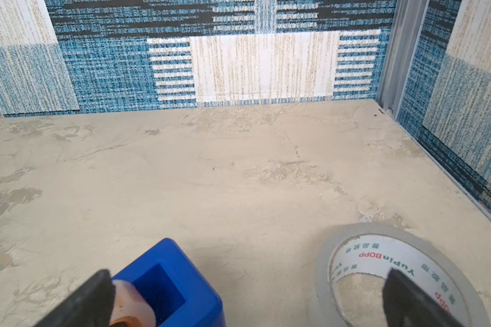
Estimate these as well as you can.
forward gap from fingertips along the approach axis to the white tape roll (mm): 91
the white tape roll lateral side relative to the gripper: right
